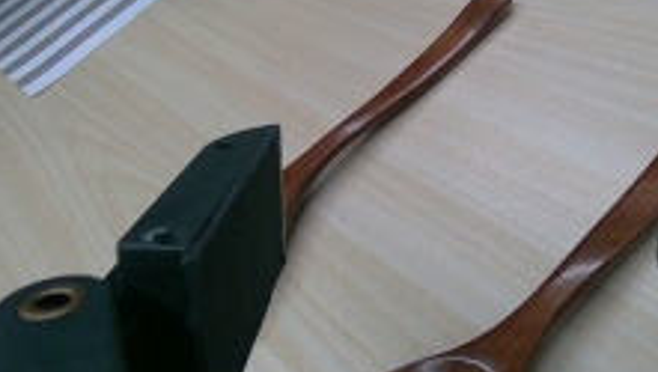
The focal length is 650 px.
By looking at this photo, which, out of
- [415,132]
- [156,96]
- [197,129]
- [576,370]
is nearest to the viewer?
[576,370]

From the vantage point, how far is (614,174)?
179mm

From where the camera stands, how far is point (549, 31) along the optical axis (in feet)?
0.73

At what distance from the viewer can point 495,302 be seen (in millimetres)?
173

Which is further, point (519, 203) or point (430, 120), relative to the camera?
point (430, 120)

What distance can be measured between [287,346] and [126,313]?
0.12 m

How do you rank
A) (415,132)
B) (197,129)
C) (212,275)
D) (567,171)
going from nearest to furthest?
(212,275) → (567,171) → (415,132) → (197,129)

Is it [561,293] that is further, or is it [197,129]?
[197,129]

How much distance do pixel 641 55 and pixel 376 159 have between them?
0.10 meters

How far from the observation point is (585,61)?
0.21 meters

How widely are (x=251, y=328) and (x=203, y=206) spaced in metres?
0.02

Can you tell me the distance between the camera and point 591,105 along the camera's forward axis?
19.7 centimetres

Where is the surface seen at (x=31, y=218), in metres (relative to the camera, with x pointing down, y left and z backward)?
(0.012, 0.118, -0.279)

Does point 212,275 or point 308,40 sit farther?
point 308,40

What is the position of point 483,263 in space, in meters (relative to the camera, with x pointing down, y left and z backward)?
(0.022, -0.044, -0.181)

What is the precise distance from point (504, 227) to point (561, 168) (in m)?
0.03

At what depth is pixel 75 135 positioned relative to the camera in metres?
0.30

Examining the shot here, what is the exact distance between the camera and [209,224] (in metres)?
0.08

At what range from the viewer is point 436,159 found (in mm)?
211

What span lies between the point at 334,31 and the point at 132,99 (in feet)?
0.32

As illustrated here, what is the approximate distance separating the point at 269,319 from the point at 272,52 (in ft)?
0.42

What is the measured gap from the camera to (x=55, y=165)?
0.970ft

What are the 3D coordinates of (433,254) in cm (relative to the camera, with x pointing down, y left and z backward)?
(2.0, -3.1, -19.0)
